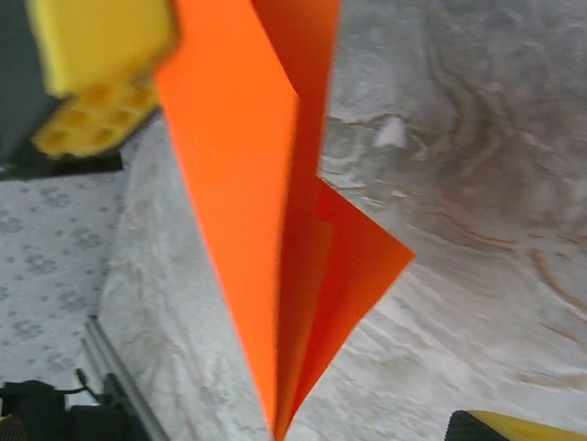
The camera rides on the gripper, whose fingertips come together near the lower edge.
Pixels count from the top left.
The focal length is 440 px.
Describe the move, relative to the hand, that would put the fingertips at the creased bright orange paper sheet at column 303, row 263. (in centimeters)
2.2 centimeters right, 1.5 centimeters up and 5.5 centimeters forward, relative to the hand.
